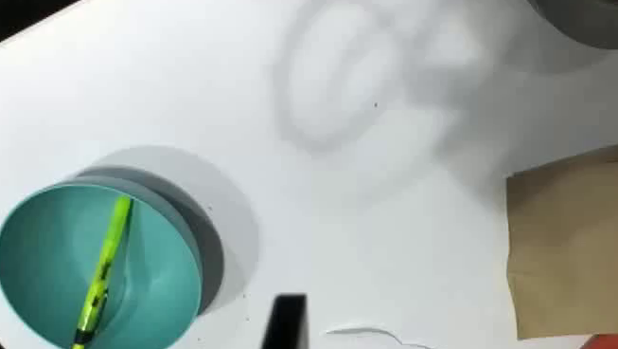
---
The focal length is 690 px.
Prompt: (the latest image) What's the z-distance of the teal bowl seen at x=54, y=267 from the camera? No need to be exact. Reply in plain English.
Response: By my estimate, the teal bowl seen at x=54, y=267 is 26in from the camera.

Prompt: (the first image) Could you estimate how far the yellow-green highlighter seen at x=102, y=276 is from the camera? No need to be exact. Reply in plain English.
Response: The yellow-green highlighter seen at x=102, y=276 is at a depth of 25in.

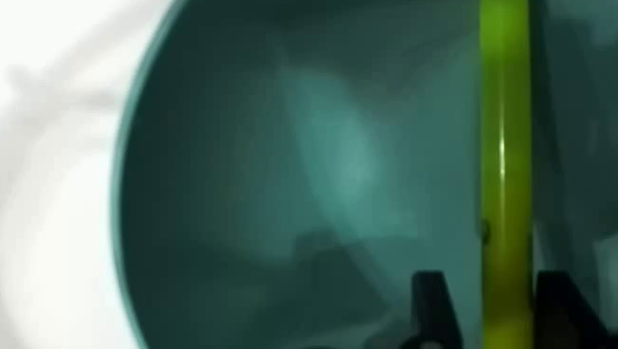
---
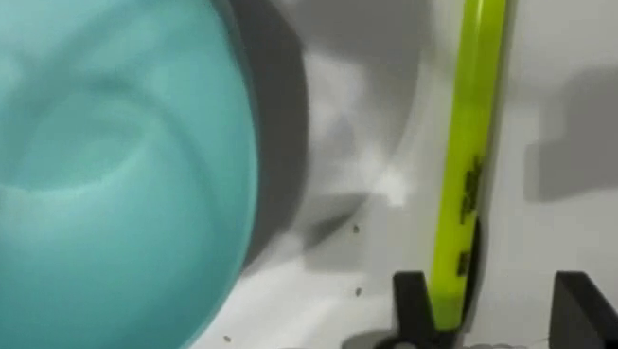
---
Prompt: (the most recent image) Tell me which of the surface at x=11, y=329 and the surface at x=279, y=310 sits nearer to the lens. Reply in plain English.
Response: Of the two, the surface at x=11, y=329 and the surface at x=279, y=310, the one nearest the camera is the surface at x=11, y=329.

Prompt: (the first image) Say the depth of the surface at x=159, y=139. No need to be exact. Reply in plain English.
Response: Along the camera's viewing axis, the surface at x=159, y=139 is 24in out.

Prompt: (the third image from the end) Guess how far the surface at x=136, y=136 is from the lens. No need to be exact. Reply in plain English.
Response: The distance from the camera to the surface at x=136, y=136 is 24in.

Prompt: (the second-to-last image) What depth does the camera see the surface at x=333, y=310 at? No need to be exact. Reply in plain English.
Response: The surface at x=333, y=310 appears at a camera distance of 8in.

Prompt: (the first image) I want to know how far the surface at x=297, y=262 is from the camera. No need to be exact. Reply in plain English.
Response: The surface at x=297, y=262 is at a depth of 26in.

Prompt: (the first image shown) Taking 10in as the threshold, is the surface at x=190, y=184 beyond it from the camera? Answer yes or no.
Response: Yes

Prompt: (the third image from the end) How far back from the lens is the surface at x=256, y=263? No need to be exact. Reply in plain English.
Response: From the lens, the surface at x=256, y=263 is about 26in away.

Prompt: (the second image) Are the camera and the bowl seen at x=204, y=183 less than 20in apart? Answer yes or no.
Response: Yes

